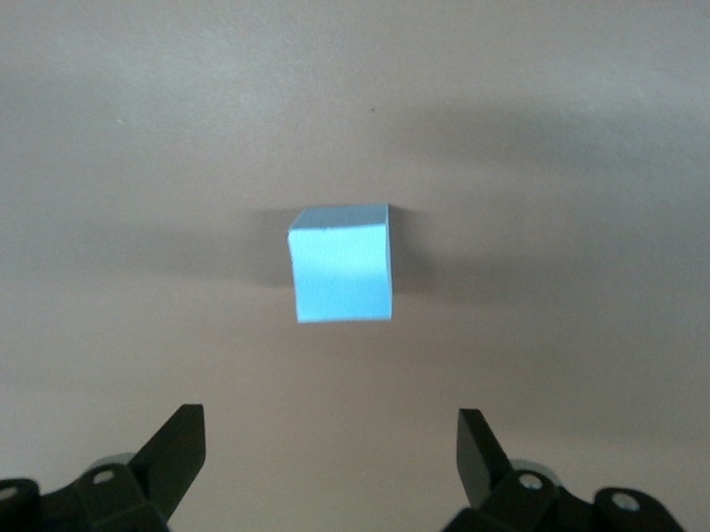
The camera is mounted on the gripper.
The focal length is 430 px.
The direct distance between the point at (447, 359) and the blue block seen at (343, 266) works out to 133 mm.
The distance from the camera to the blue block seen at (343, 266) comes out to 256 mm.
From the lens, the point at (195, 116) is about 282 mm away.
Measured from the camera, the farther of the point at (447, 359) and the point at (156, 494) is the point at (447, 359).
Between the point at (641, 316) and the point at (242, 470), the more distant from the lens is the point at (242, 470).
The point at (195, 116) lies at a distance from the point at (156, 494) of about 238 mm.
